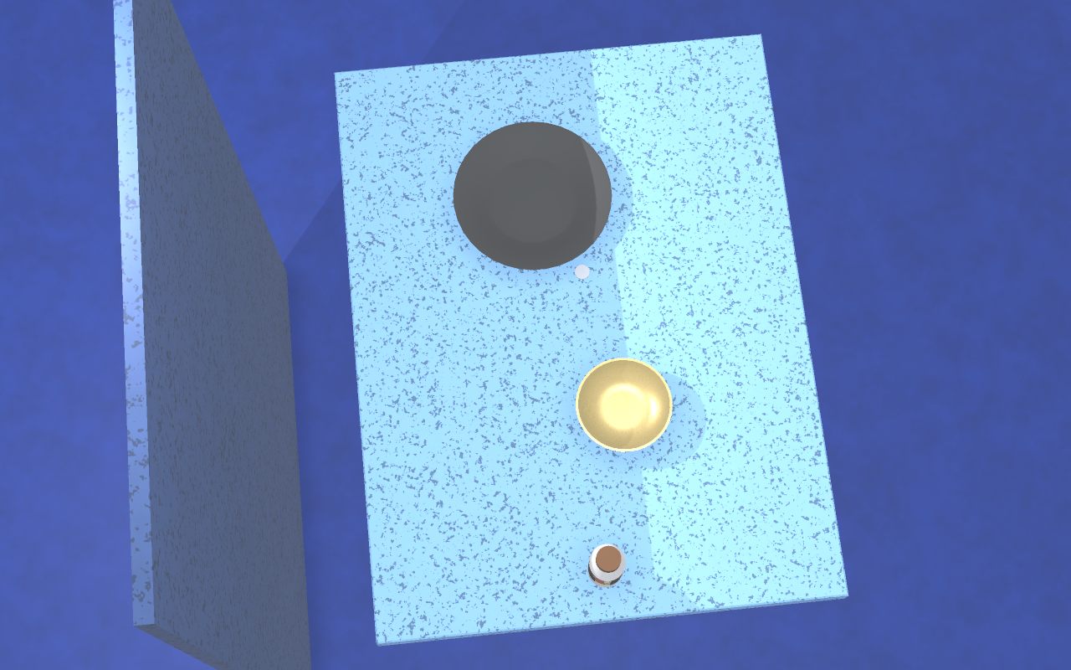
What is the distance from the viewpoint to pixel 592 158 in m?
2.17

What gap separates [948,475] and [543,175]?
43.81 inches

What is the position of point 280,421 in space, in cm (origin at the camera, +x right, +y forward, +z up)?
(-41.7, 270.0, -14.2)

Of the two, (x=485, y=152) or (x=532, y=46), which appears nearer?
(x=485, y=152)

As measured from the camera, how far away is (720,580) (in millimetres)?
2030

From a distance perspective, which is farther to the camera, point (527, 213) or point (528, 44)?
point (528, 44)

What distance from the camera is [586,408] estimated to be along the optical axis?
207.8 centimetres

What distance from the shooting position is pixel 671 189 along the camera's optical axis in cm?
217.7

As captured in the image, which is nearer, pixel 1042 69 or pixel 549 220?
pixel 549 220

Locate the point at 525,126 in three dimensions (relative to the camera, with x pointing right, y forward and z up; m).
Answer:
(-0.013, 2.177, 0.275)

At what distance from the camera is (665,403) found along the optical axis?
2072 mm

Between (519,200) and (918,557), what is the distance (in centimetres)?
112.1

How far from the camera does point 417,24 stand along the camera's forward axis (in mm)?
3142

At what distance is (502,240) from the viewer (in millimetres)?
2146

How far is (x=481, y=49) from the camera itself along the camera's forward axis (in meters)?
3.13

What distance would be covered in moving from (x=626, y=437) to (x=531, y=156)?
1.309ft

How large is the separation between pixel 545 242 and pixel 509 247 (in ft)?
0.16
